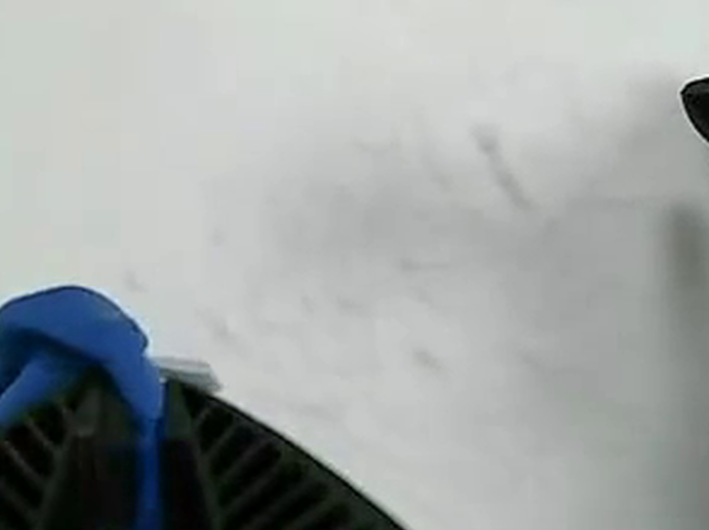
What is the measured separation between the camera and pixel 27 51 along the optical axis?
1.397 feet

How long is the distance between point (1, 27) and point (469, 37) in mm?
191

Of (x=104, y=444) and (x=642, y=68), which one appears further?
(x=642, y=68)

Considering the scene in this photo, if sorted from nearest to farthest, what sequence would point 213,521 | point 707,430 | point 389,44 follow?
point 213,521 → point 707,430 → point 389,44

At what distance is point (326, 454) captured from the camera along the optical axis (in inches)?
13.69

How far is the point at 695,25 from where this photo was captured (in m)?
0.369

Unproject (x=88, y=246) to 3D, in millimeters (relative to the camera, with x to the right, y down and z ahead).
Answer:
(-97, -7, 391)

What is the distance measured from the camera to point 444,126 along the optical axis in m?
0.376

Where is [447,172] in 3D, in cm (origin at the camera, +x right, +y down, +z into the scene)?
(3.1, -3.1, 37.1)

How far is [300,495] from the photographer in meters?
0.108

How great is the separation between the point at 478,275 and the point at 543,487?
0.224ft

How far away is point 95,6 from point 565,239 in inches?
8.14

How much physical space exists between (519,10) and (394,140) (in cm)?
6.2

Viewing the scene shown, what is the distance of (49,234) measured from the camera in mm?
396

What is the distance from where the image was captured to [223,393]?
1.186 feet

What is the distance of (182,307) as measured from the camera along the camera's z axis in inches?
14.75

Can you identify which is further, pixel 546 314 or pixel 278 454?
pixel 546 314
